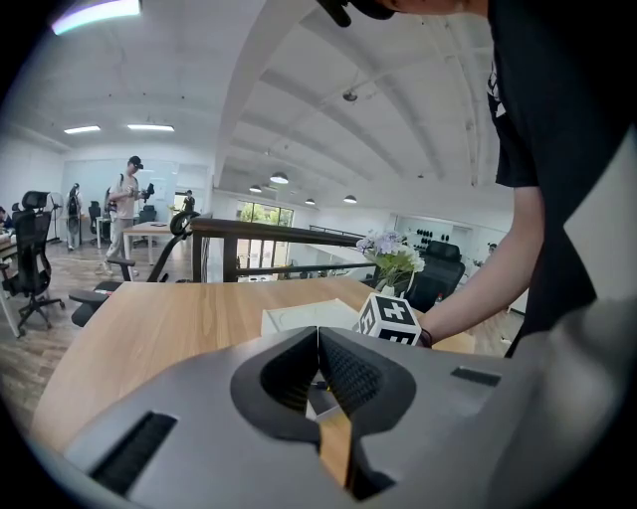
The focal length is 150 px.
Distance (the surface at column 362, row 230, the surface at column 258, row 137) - 210.9 inches
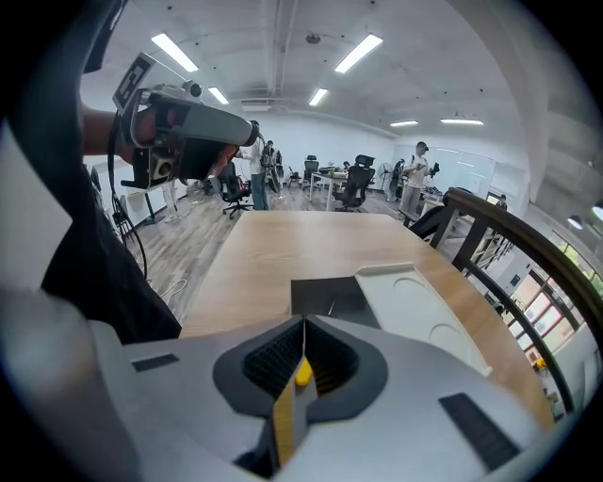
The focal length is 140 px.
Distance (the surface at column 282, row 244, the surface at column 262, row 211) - 12.4 inches
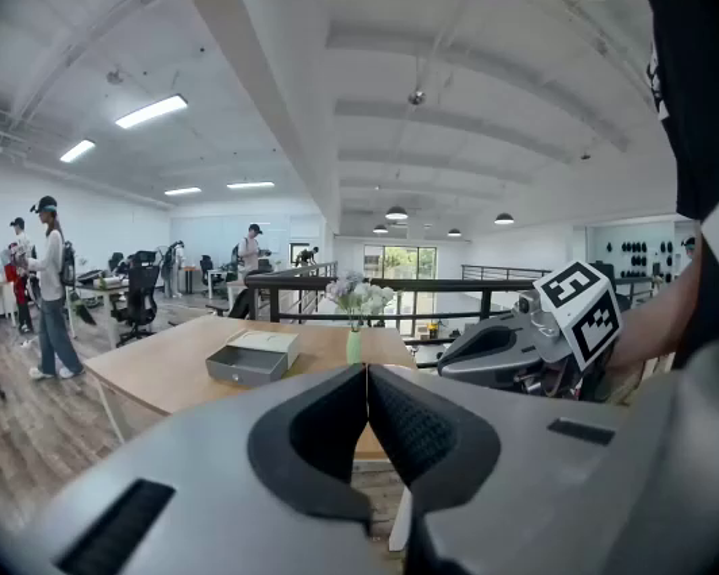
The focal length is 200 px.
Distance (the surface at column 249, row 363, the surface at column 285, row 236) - 206.2 inches
